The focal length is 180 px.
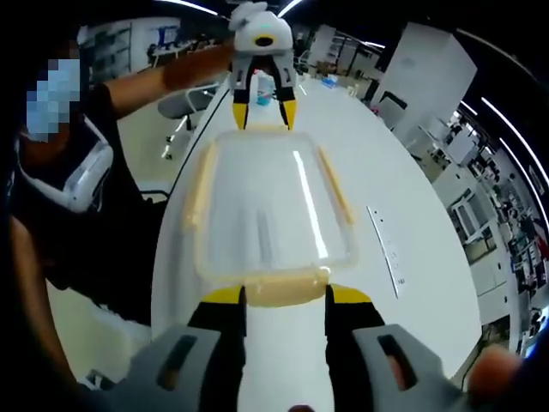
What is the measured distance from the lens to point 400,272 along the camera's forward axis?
0.414 metres

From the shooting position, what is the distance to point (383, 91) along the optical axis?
244.5 cm

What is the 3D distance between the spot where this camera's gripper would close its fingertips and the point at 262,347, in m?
0.245

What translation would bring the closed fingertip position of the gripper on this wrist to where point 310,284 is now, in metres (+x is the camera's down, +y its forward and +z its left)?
(0.002, -0.001, -0.009)

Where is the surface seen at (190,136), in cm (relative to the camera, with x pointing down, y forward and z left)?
(-80.1, 169.1, 103.5)

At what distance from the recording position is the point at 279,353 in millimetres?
259

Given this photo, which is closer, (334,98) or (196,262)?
(196,262)

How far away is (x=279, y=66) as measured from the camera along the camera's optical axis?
209mm

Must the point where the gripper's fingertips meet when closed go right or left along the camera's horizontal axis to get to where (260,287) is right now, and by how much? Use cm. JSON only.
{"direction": "left", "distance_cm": 2.8}

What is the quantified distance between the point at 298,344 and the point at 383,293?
249 mm

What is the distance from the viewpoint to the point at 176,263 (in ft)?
1.032

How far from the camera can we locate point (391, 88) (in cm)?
222.3

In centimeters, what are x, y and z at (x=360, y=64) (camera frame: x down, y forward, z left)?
(-468.4, 409.3, -250.7)

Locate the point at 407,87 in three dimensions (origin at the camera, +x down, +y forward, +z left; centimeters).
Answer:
(-194.4, 190.7, -198.7)

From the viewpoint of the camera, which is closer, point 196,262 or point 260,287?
point 260,287

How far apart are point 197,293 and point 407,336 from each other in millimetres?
348

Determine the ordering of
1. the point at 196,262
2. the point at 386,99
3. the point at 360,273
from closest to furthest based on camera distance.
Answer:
the point at 196,262 < the point at 360,273 < the point at 386,99

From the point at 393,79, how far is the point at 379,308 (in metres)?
3.502

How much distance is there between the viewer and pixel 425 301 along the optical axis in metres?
0.367

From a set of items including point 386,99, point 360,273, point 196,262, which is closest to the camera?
point 196,262

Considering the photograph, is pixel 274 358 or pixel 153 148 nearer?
pixel 274 358

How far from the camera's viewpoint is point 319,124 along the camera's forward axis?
0.805 meters

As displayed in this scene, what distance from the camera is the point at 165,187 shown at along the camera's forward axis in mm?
617

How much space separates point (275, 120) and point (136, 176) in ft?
4.830

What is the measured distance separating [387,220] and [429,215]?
0.318 metres

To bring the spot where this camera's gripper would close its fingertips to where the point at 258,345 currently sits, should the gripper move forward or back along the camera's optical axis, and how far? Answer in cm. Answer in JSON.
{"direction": "forward", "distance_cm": 13.3}

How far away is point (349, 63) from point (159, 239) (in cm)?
703.4
